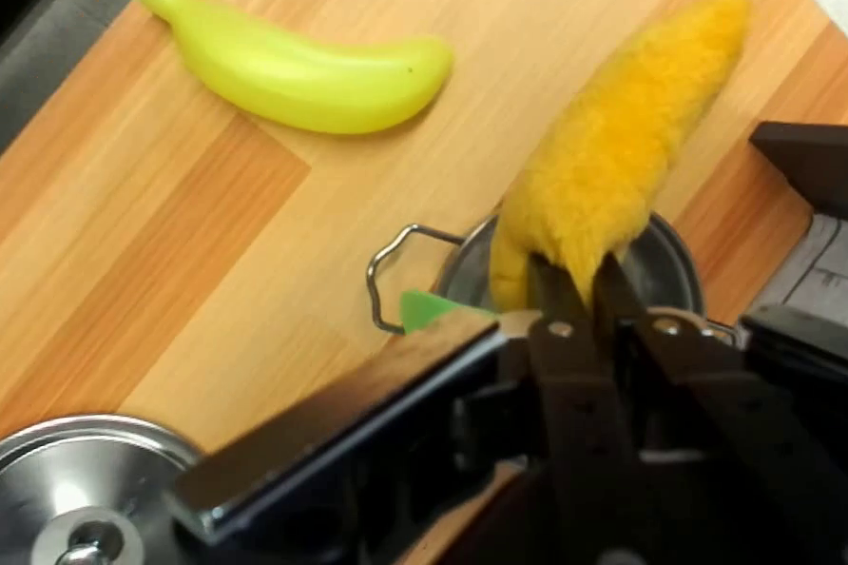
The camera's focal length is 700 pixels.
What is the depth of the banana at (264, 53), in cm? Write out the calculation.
Actual size ≈ 8.3 cm
Opposite edges: (170, 27), (431, 101)
Size in the image = √((431 - 170)² + (101 - 27)²) = 271 px
Depth = focal length × actual size / size in the image = 700 × 8.3 / 271 = 21.4 cm
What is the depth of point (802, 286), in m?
0.270
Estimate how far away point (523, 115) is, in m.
0.256
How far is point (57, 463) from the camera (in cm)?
23.5
